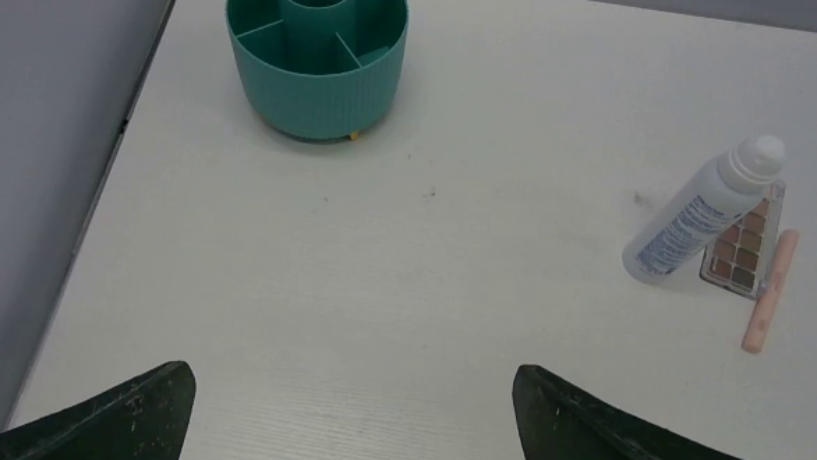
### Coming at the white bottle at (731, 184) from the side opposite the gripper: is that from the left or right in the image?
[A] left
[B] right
B

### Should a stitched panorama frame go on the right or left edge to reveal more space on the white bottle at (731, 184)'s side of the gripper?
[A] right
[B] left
A

